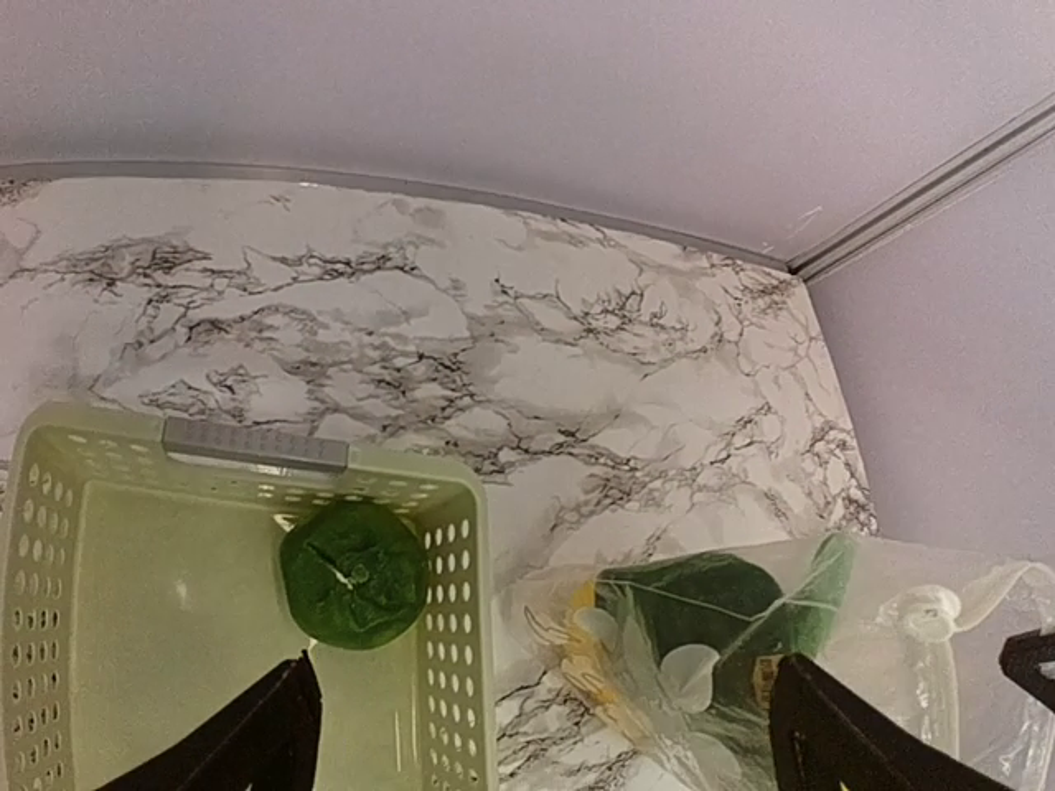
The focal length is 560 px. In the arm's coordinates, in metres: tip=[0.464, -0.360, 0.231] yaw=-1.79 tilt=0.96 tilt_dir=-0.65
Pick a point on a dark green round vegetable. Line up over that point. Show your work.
Dark green round vegetable: at (353, 564)
Where the gripper would land: (350, 653)
Gap right in the picture ≈ -0.005 m
Gap up in the picture ≈ 0.042 m
Picture right, in the arm's axes = (cos(yaw), sin(yaw)) = (cos(-1.79), sin(-1.79)) = (-0.217, -0.976)
Picture up, in the arm's axes = (-sin(yaw), cos(yaw)) = (0.976, -0.217)
Move = gap right × picture right + gap up × picture up = -0.005 × (-0.217, -0.976) + 0.042 × (0.976, -0.217) = (0.042, -0.004) m
Target = tip + move = (0.464, -0.360) + (0.042, -0.004) = (0.506, -0.364) m
Length of the move = √(0.042² + (-0.004)²) = 0.042 m
Lined up to begin with (within 0.02 m)? 0.042 ≥ 0.02, so no
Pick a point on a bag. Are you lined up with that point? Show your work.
Bag: at (671, 646)
Where the gripper would land: (350, 653)
Gap right in the picture ≈ 0.103 m
Gap up in the picture ≈ 0.005 m
Picture right, in the arm's axes = (cos(yaw), sin(yaw)) = (cos(-1.79), sin(-1.79)) = (-0.217, -0.976)
Picture up, in the arm's axes = (-sin(yaw), cos(yaw)) = (0.976, -0.217)
Move = gap right × picture right + gap up × picture up = 0.103 × (-0.217, -0.976) + 0.005 × (0.976, -0.217) = (-0.017, -0.102) m
Target = tip + move = (0.464, -0.360) + (-0.017, -0.102) = (0.447, -0.462) m
Length of the move = √((-0.017)² + (-0.102)²) = 0.103 m
Lined up (within 0.02 m)? 0.103 ≥ 0.02, so no
